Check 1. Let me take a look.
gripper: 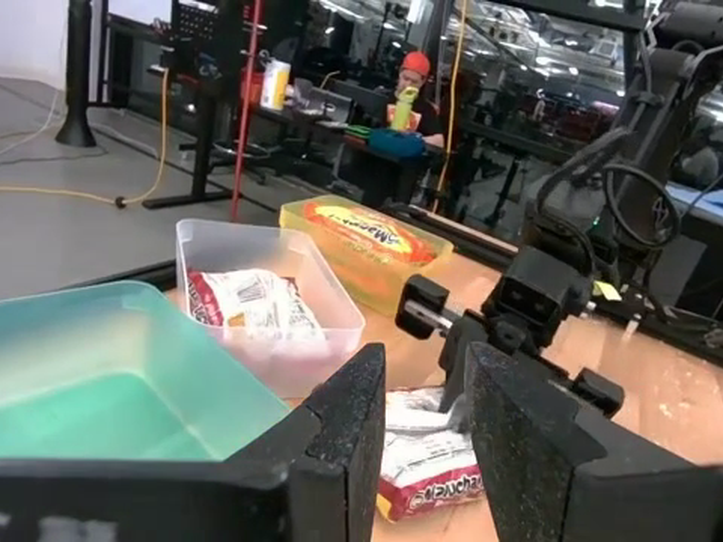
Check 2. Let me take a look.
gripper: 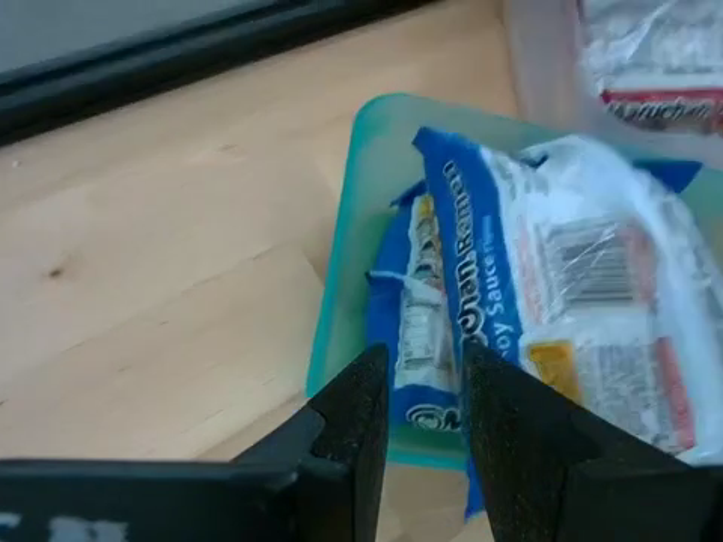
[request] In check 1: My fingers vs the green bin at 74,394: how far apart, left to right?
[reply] left: 8.1 inches
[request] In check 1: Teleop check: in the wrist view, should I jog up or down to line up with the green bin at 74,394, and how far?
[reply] down: 4.8 inches
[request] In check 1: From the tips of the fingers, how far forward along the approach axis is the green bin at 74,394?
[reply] 6.7 inches
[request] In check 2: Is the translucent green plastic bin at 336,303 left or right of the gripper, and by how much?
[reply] left: 1.1 inches
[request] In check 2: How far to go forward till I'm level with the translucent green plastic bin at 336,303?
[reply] 3.6 inches
